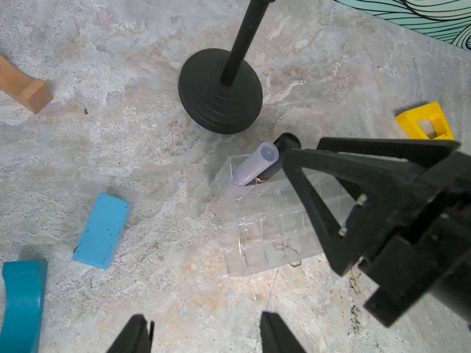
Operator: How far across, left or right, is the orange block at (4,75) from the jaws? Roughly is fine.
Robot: 8 in to the left to line up with the orange block at (4,75).
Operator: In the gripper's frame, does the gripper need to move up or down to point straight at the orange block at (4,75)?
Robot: In the tool frame, the vertical direction toward the orange block at (4,75) is up.
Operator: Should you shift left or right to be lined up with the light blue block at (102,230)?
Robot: Left, I think.
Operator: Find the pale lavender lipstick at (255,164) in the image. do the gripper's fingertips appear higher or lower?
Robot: In the image, the gripper's fingertips appear lower than the pale lavender lipstick at (255,164).
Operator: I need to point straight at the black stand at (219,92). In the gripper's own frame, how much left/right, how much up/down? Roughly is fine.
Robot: To center the black stand at (219,92) on the tool axis, the gripper moves 1 in to the right and 2 in up.
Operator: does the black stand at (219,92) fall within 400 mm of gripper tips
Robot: Yep.
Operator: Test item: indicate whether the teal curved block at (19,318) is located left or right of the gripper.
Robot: I'm going with left.
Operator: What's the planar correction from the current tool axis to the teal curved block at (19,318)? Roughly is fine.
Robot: Aligning the claw with the teal curved block at (19,318) in the tool frame takes 6 in to the left and 4 in down.
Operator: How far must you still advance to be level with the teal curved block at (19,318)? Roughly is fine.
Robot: Around 3 in to go.
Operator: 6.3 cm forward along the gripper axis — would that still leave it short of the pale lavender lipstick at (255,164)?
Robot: Yep.
